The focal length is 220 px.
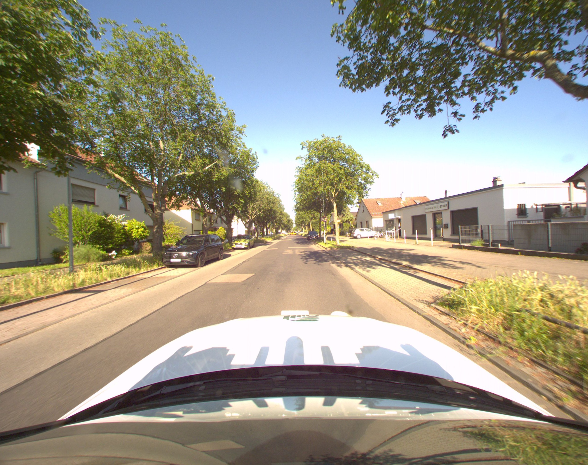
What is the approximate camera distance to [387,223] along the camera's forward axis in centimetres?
3009

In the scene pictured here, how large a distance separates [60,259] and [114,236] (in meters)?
3.15

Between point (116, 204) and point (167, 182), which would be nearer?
point (167, 182)

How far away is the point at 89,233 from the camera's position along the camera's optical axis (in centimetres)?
1397

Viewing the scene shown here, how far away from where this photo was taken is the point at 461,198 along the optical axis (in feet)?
52.9

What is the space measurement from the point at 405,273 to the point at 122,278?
10.5 m

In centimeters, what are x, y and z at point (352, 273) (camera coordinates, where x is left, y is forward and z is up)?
(-195, 789, -151)

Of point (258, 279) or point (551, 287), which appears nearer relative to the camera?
point (551, 287)

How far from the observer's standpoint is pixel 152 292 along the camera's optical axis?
629cm

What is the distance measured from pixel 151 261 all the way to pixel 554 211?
22.7 meters

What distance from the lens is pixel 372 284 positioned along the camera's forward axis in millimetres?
6249

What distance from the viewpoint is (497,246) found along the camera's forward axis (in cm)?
1196

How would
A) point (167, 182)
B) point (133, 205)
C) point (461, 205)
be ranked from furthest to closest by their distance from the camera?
point (133, 205) → point (461, 205) → point (167, 182)

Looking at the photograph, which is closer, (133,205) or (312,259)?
(312,259)

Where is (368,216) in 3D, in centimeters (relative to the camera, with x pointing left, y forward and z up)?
(-1154, 3579, 232)

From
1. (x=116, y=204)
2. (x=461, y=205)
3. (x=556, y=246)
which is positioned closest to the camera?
(x=556, y=246)

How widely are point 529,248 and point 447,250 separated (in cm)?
324

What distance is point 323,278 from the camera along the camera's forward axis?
24.2 ft

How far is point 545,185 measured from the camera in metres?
12.7

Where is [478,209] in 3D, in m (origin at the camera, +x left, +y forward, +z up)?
(-12.01, 14.69, 1.45)

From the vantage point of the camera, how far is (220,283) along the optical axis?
6.86m

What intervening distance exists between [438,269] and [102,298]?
10.1 meters

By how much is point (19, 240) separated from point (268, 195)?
26.6 m
